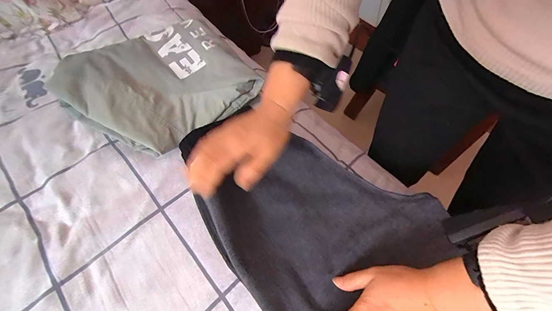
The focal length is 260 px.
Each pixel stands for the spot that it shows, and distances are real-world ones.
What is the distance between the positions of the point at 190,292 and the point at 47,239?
8.40 inches

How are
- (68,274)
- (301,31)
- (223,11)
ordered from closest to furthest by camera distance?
(301,31) < (68,274) < (223,11)

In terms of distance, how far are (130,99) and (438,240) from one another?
527 mm

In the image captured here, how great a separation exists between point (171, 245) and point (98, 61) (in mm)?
366

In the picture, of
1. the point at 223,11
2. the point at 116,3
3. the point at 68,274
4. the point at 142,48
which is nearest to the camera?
the point at 68,274

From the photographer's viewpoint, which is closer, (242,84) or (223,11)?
(242,84)

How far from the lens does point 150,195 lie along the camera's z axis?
403 millimetres

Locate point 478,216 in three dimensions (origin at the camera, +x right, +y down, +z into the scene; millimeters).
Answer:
(207, 63, 268)

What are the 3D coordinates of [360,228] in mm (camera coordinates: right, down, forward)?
(125, 107, 388)

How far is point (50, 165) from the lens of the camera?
41.6cm

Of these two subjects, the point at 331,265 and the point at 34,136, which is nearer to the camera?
the point at 331,265

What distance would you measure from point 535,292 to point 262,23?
1.473 metres

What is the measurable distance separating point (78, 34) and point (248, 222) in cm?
61.5

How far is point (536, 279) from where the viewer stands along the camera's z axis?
0.636 feet

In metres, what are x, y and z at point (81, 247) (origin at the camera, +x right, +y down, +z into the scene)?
(-0.259, 0.123, 0.351)

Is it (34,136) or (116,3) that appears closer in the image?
(34,136)

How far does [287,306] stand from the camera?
0.316m

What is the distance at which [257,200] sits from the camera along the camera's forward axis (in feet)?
1.280

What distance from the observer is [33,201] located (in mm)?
387

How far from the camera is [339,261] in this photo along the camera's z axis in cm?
35.8

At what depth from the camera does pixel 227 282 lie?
0.350m

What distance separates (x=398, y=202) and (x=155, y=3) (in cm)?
76.7

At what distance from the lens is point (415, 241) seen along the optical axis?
0.380 m
